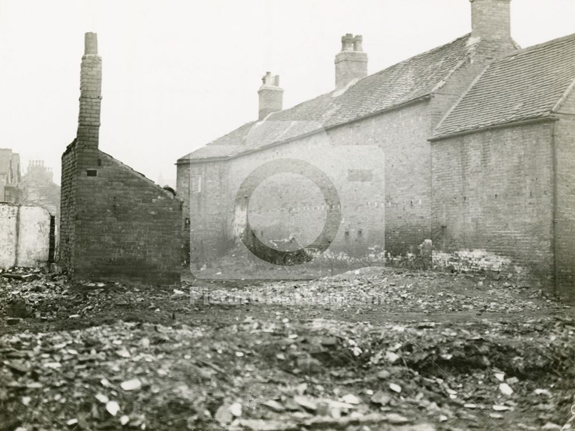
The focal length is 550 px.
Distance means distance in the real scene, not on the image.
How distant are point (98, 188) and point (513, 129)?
34.3ft

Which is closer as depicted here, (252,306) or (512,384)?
(512,384)

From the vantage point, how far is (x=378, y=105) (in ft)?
68.7

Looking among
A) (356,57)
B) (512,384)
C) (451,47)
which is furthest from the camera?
(356,57)

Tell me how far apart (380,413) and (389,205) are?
1341 centimetres

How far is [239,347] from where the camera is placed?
7961 millimetres

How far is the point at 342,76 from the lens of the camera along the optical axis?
28047 mm

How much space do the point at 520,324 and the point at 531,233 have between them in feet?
14.6

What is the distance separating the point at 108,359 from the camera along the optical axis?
7129 mm

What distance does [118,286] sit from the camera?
1183cm

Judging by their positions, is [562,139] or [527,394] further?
[562,139]

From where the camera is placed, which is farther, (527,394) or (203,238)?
(203,238)

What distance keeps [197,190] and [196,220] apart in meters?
1.77

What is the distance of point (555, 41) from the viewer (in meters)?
16.8

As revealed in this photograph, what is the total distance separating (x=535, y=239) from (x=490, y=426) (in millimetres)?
8352

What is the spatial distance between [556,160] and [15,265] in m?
14.3

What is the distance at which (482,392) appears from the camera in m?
7.49

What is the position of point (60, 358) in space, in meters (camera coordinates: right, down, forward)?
(-2.89, 1.82, 7.04)

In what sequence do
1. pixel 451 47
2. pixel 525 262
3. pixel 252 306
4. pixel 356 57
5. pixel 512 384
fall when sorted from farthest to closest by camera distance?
pixel 356 57 → pixel 451 47 → pixel 525 262 → pixel 252 306 → pixel 512 384

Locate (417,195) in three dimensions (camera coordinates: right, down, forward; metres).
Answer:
(4.26, -0.67, 18.06)

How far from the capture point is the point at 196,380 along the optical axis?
269 inches

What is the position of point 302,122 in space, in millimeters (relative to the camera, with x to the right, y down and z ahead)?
(758, -4622, 27469)

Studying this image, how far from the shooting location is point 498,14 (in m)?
18.9
